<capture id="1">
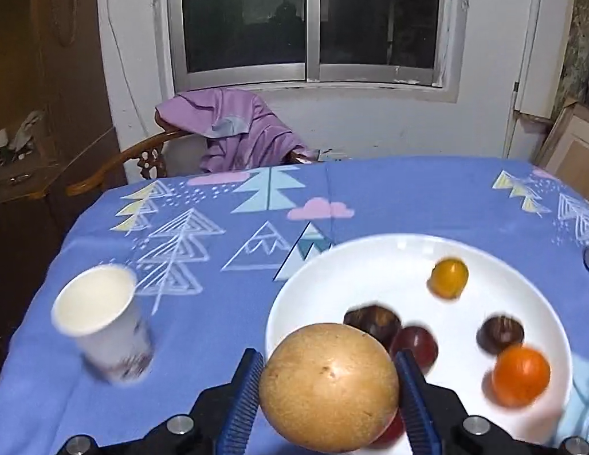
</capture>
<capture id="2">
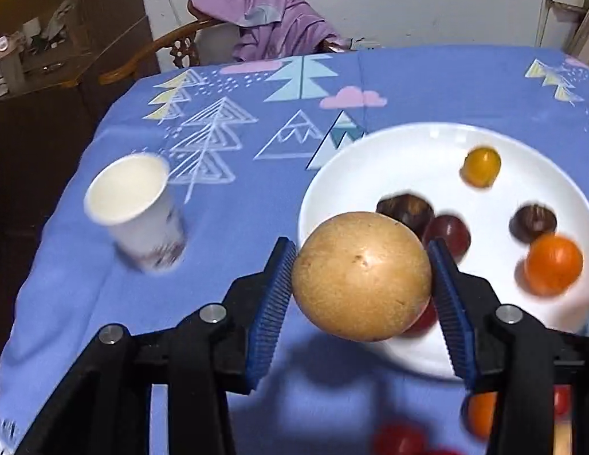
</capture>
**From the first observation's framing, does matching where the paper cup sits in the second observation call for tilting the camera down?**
yes

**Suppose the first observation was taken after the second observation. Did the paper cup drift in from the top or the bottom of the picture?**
the top

